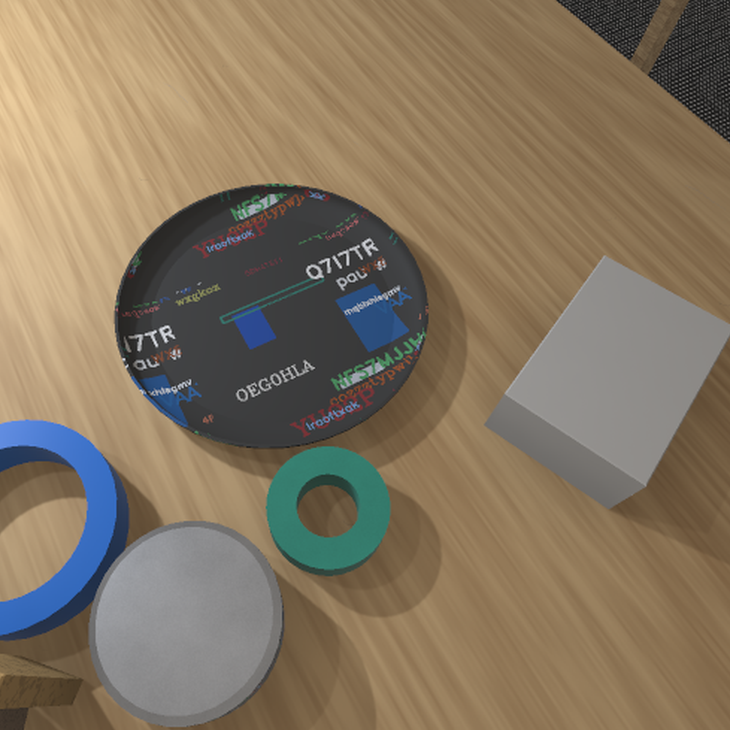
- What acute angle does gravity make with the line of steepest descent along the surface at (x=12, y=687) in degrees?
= 0
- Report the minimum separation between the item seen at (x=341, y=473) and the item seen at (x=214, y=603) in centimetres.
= 1
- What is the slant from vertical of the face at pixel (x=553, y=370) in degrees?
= 90
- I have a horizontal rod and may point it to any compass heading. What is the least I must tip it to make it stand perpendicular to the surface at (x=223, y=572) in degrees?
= 90
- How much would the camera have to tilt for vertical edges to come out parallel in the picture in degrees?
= 62
